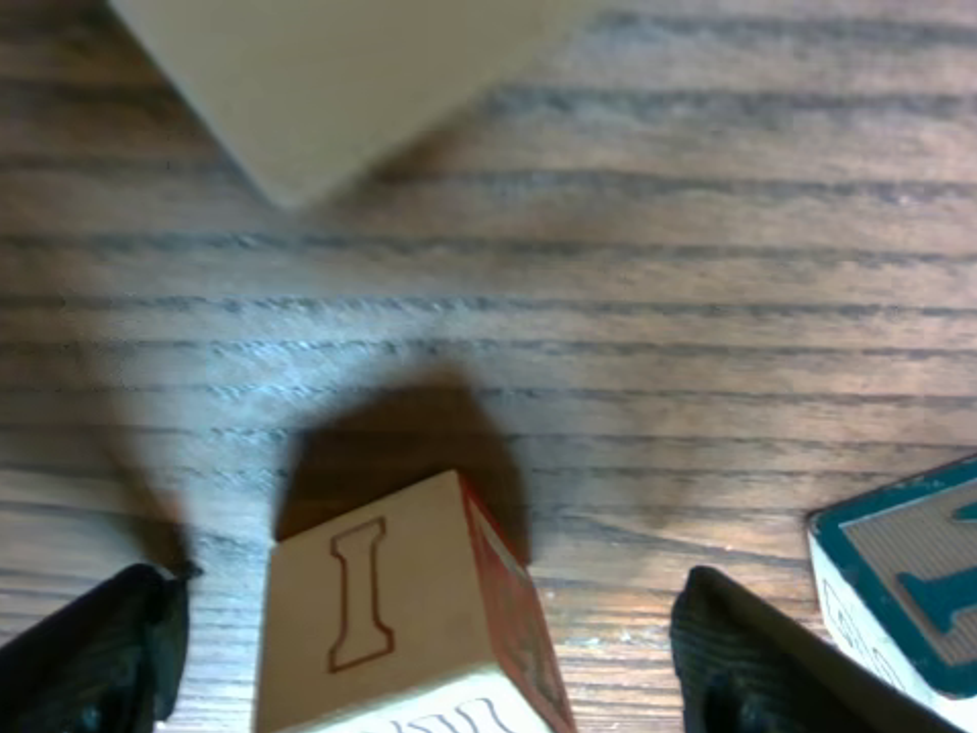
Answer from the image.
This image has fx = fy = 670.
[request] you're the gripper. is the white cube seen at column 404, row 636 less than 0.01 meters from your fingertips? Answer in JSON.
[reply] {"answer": false}
